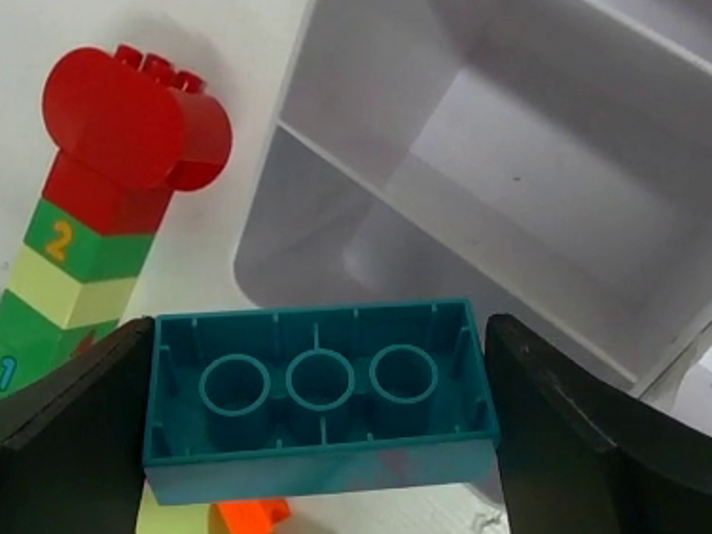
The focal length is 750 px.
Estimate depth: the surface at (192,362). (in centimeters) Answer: 13.6 centimeters
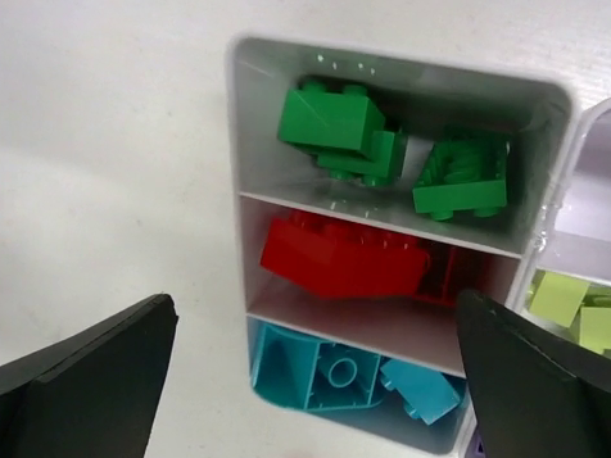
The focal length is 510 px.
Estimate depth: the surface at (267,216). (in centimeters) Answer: 19.4 centimeters
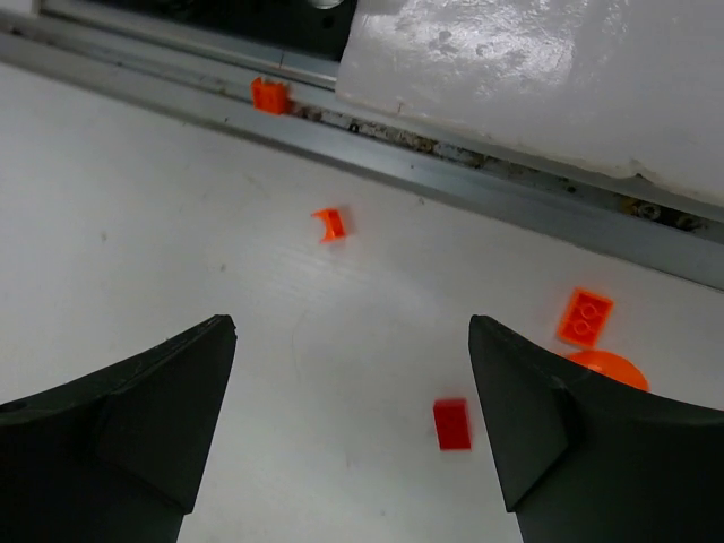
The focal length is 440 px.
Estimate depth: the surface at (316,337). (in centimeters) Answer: 24.4 centimeters
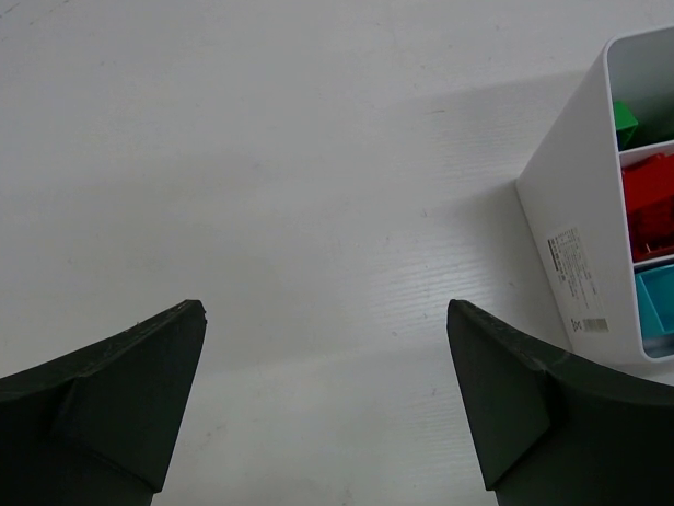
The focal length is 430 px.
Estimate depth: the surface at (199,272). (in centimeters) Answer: 30.9 centimeters
